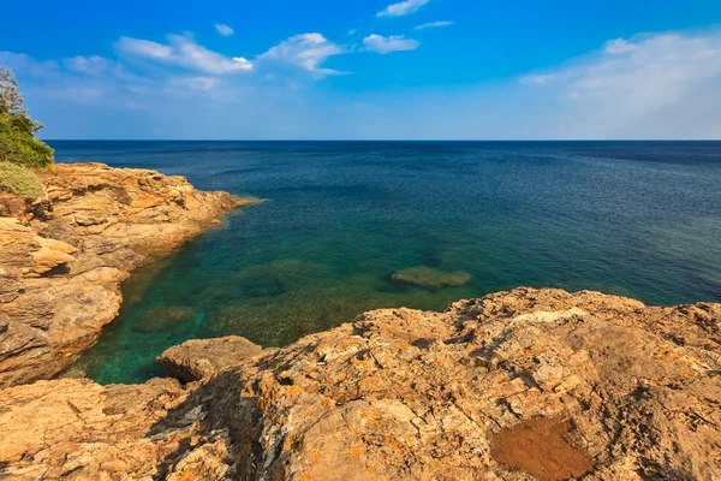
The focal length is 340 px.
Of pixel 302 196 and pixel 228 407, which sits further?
pixel 302 196

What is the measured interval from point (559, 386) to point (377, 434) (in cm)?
616

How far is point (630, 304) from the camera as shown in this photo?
18.9 meters

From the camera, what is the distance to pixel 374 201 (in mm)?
70125

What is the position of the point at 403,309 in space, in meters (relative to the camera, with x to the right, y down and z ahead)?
(2.55, 4.13, 20.34)

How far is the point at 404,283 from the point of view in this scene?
34.2 metres

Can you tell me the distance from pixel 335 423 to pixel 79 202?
43.7 meters

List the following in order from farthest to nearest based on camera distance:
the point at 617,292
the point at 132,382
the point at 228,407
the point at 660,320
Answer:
the point at 617,292
the point at 132,382
the point at 660,320
the point at 228,407

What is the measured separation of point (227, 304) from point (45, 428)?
57.1 feet

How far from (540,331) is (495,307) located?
6.12 m

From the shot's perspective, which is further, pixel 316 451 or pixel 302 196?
pixel 302 196

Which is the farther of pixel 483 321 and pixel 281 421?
pixel 483 321

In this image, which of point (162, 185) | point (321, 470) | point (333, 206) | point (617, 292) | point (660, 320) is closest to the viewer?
point (321, 470)

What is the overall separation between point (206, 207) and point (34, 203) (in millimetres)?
26063

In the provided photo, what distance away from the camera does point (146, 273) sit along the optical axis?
3606 cm

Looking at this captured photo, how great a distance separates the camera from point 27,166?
35.4 meters

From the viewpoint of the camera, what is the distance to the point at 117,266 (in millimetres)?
35031

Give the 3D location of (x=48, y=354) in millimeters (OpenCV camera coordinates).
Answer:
(-20187, 7351, 22031)

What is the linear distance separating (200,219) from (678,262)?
203 ft

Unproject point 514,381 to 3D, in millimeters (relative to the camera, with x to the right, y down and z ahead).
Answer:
(4952, 4528, 10914)

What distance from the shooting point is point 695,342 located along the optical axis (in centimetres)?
1331

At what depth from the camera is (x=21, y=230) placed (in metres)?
23.4

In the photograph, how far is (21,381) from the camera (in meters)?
20.1
